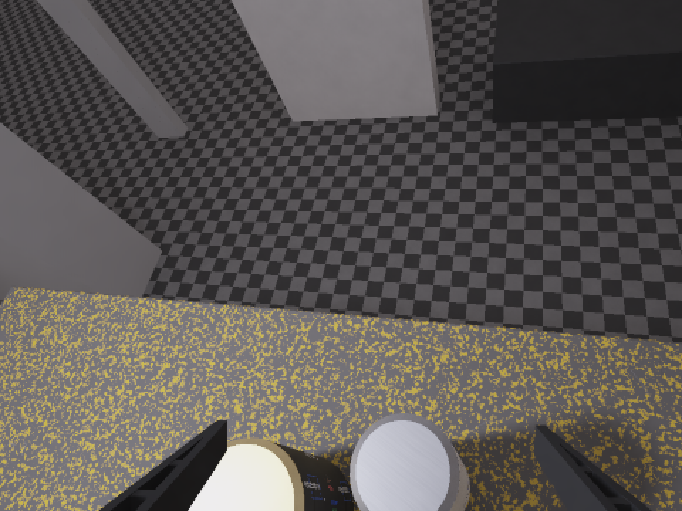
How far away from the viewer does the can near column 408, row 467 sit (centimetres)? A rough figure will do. 21
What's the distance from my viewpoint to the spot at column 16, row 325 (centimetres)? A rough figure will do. 52
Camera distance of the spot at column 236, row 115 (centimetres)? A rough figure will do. 209
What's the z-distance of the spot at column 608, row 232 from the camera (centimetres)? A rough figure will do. 132
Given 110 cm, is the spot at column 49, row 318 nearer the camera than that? Yes.
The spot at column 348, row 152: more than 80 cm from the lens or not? Yes.
